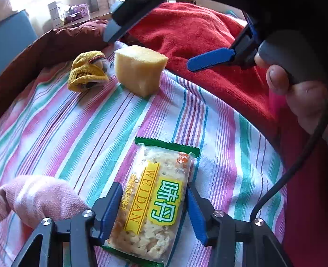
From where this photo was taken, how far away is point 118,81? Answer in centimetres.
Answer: 21.3 centimetres
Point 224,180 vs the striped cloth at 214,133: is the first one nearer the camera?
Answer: yes
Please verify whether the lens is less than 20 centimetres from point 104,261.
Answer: yes
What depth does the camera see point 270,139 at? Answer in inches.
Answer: 5.6 inches
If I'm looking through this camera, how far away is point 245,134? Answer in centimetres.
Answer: 15.0 centimetres
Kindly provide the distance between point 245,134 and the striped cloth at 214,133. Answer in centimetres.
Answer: 3.9 centimetres
